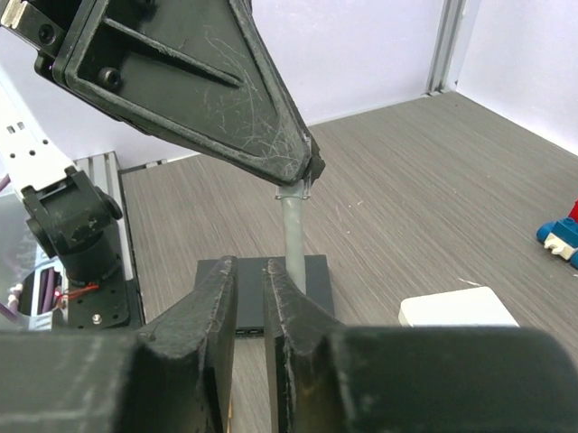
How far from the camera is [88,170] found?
0.671 meters

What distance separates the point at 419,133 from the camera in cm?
73.7

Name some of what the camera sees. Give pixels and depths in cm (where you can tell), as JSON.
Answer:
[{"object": "plug", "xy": [295, 189], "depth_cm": 12.7}, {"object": "grey cable", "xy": [294, 236]}]

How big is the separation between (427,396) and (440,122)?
811 millimetres

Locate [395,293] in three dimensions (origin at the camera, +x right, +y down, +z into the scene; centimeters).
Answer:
(12.3, 9.1, 46.8)

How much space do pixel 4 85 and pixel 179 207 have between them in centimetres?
28.1

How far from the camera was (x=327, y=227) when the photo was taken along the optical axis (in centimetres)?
55.5

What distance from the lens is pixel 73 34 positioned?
4.59 inches

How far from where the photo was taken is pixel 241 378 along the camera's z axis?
389 millimetres

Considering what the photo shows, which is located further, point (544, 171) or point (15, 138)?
point (544, 171)

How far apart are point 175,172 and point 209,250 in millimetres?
208

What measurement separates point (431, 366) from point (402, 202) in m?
0.580

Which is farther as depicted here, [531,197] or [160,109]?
[531,197]

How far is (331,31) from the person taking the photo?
0.752 m

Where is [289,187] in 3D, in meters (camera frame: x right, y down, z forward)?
(0.000, -0.009, 0.124)

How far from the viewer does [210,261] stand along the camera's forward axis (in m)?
0.477

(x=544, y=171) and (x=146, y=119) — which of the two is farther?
(x=544, y=171)

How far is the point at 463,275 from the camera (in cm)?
48.5
